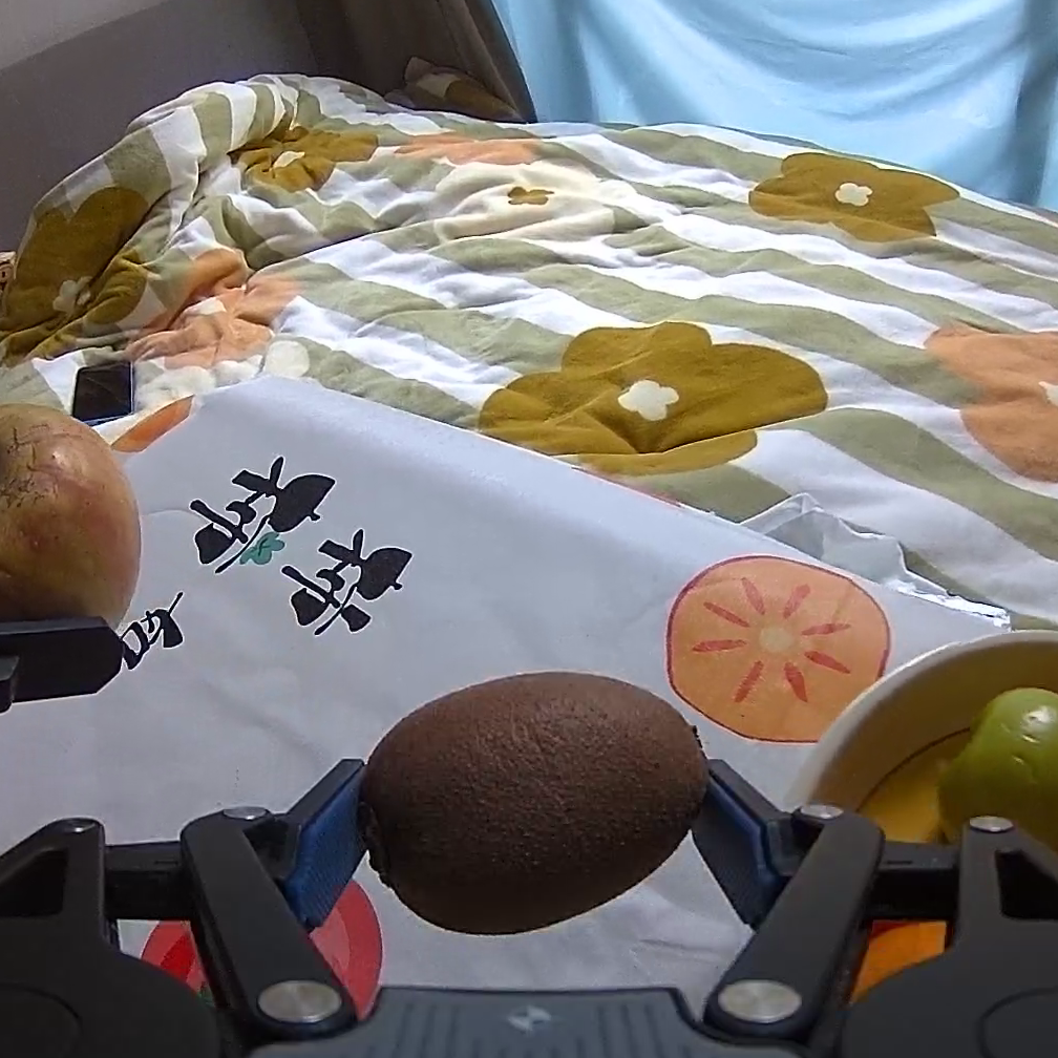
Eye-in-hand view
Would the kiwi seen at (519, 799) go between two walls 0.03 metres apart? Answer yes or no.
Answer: no
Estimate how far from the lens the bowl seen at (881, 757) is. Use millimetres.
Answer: about 222 millimetres
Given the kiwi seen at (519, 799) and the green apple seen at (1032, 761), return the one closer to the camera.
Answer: the kiwi
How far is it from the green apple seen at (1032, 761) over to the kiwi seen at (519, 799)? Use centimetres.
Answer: about 15.6 centimetres
